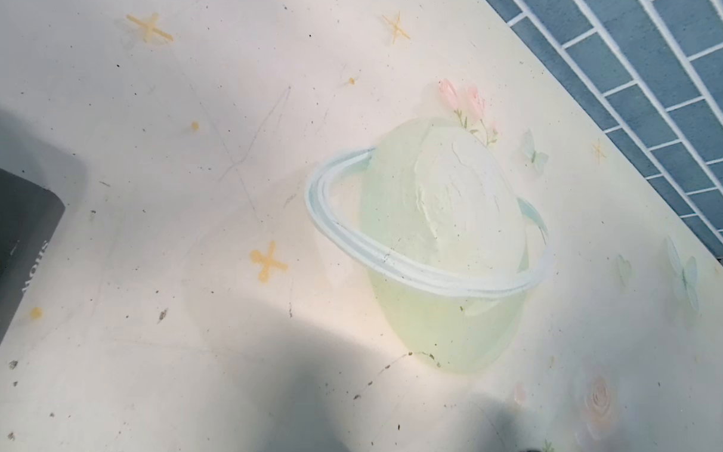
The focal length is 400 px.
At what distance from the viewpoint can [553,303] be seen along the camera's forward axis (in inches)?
15.88

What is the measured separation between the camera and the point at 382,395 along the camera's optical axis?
262mm

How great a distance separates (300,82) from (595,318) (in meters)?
0.380

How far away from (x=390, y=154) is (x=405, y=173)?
0.061 feet

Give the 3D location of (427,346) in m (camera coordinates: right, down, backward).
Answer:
(0.046, 0.082, -0.294)

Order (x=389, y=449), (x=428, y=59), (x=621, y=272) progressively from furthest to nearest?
(x=621, y=272) > (x=428, y=59) > (x=389, y=449)

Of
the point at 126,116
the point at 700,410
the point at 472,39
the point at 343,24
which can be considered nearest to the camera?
the point at 126,116

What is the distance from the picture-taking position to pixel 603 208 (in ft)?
1.651

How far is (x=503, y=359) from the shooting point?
34.4 centimetres

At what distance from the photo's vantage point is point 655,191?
65.5cm

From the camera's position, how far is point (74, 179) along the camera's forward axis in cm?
17.7

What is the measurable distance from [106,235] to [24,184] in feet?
0.158

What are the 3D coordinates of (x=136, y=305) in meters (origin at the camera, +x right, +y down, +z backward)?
(-0.109, 0.036, -0.184)

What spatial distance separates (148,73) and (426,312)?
231 mm

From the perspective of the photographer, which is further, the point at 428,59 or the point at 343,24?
the point at 428,59

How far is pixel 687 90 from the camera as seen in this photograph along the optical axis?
0.496 metres

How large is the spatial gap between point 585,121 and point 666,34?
0.341ft

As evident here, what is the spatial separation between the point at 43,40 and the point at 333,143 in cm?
16.6

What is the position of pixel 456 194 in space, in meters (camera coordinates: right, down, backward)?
(0.076, -0.023, -0.343)

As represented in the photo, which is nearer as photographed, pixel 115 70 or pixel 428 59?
pixel 115 70

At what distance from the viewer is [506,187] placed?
1.275 ft

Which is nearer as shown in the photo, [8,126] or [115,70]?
[8,126]

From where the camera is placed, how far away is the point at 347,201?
27.3cm
